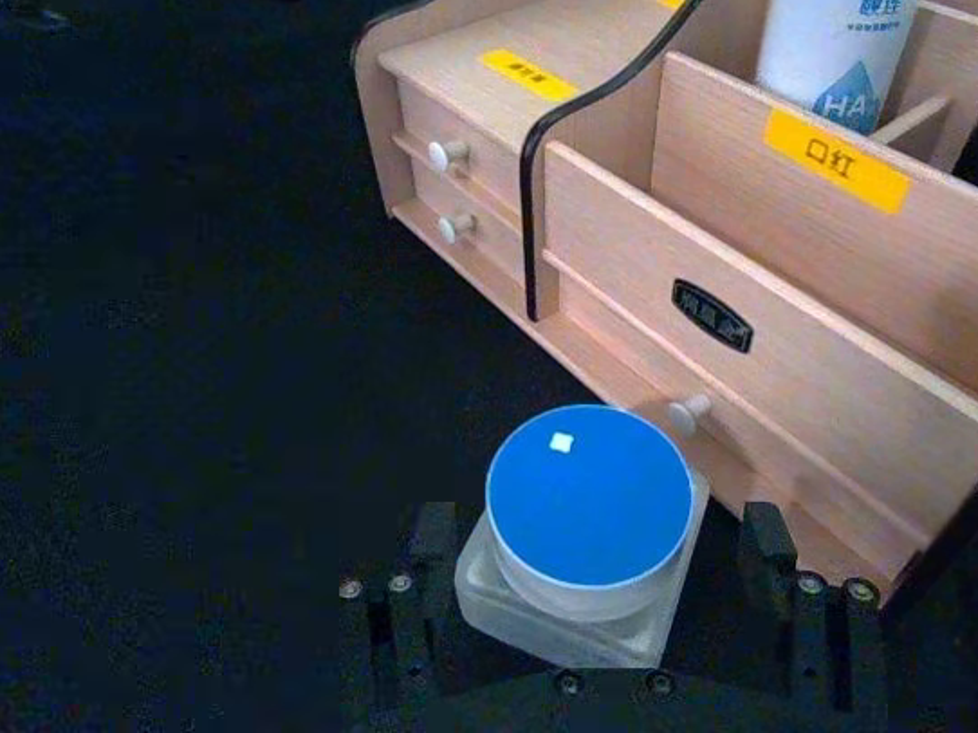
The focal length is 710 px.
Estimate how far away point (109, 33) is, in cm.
50.7
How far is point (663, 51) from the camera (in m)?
0.25
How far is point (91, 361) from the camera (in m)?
0.29
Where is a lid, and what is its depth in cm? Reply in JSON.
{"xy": [589, 488], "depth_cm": 18.3}
